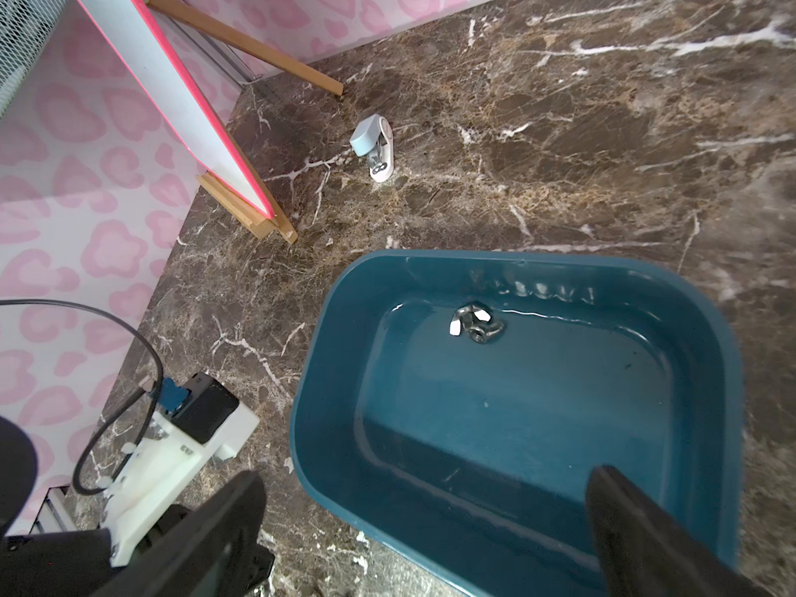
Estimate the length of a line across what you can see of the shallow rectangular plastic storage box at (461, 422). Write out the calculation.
True size ≈ 24.8 cm
Edge pixels: (291, 418), (740, 431)
Apparent size = √((740 - 291)² + (431 - 418)²) = 449 px
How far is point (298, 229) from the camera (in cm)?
41.9
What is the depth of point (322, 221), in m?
0.40
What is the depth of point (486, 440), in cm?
23.6
